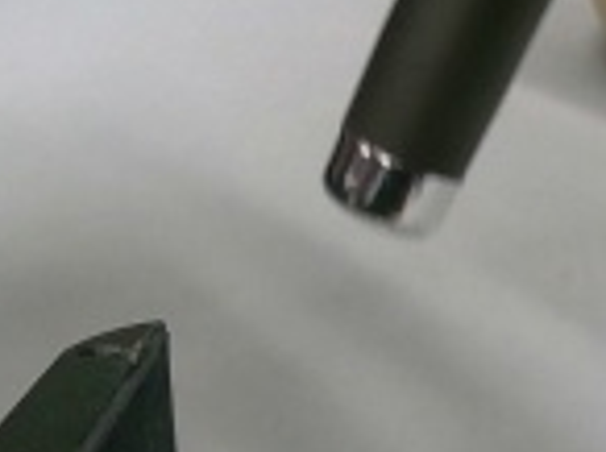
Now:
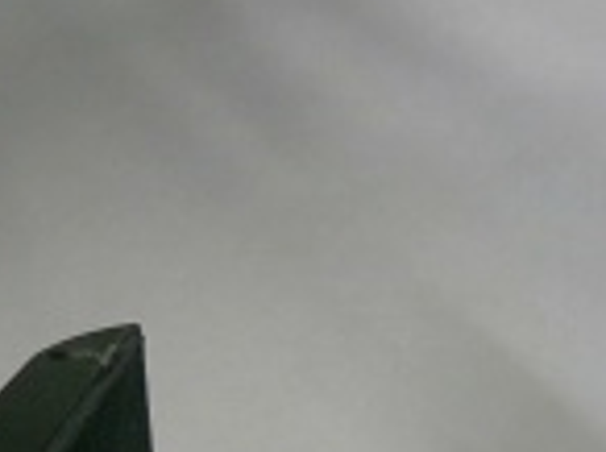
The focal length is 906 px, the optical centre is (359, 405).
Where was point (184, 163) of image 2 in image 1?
out of view
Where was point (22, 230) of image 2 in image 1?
out of view
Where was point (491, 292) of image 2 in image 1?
out of view
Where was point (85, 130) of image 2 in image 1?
hidden
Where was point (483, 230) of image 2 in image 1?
out of view
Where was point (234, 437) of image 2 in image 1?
out of view
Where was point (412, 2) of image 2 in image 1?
[465, 291]
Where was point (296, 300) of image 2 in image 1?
out of view
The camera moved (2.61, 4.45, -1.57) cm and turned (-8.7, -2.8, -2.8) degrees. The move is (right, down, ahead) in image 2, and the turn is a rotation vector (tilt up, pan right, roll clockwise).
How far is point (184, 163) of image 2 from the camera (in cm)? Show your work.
In image 1: out of view, so can't triangulate
Depth ~ 23.0 cm
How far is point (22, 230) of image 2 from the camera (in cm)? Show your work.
In image 1: out of view, so can't triangulate
Depth ~ 23.5 cm
